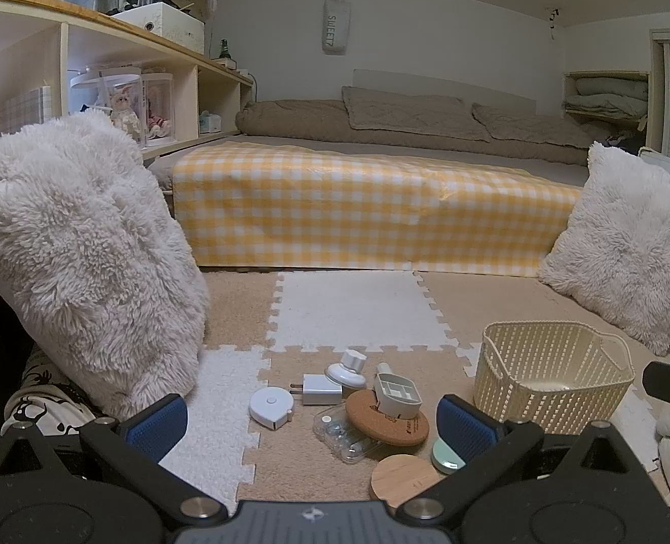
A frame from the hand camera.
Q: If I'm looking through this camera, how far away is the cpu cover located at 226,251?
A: cpu cover not found
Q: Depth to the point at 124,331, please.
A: about 0.328 m
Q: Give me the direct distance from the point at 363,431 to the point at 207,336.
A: about 0.308 m
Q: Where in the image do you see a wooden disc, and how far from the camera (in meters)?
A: 405,478, 0.328 m
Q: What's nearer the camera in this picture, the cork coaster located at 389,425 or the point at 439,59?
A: the cork coaster located at 389,425
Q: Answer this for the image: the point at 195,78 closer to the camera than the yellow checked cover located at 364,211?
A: no
